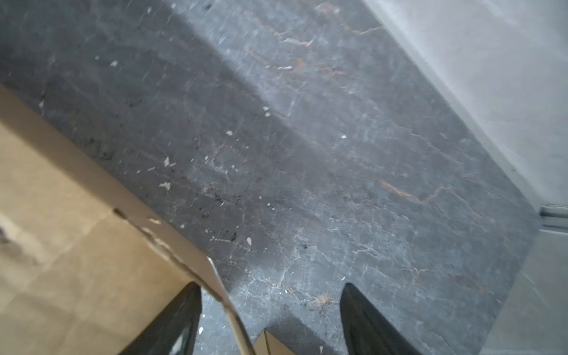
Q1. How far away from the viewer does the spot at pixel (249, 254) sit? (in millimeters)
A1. 238 millimeters

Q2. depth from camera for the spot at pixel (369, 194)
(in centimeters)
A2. 27.4 centimeters

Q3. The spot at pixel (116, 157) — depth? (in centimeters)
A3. 21.2 centimeters

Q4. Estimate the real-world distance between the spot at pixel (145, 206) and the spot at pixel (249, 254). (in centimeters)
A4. 12.4 centimeters

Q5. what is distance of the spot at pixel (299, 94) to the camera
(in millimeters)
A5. 257 millimeters

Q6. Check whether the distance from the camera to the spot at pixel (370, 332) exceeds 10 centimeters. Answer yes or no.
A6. no

